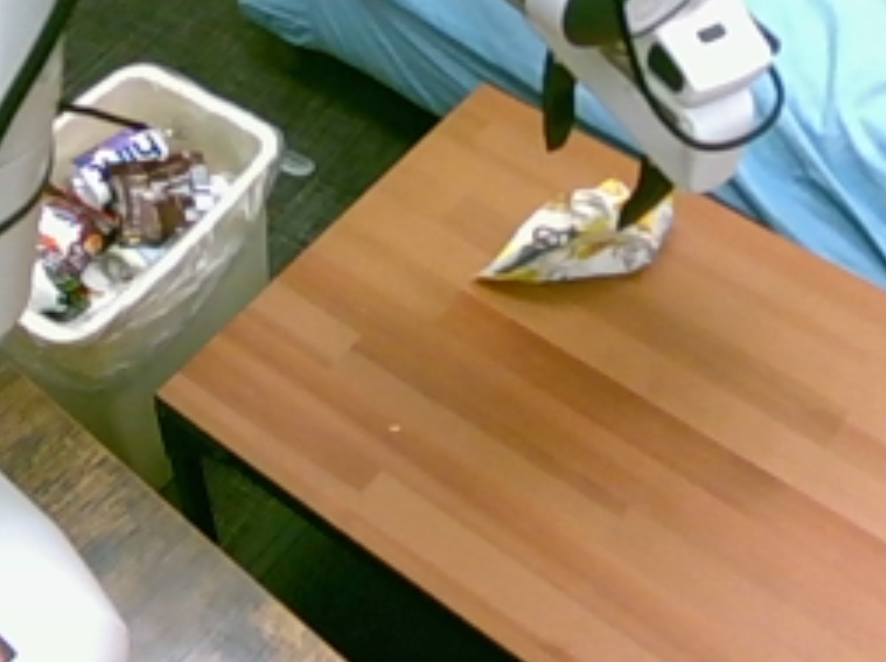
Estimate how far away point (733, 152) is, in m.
0.87
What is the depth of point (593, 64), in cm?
92.8
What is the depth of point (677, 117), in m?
0.87
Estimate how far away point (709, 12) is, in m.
0.84
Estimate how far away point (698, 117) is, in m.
0.83
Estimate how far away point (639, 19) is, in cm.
75.4
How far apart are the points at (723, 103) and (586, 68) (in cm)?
12.1
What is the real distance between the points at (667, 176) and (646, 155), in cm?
2.4
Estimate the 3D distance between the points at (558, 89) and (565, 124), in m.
0.03
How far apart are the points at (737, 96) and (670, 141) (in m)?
0.06
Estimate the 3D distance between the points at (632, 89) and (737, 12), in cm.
8.7
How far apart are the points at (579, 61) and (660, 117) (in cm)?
8.5
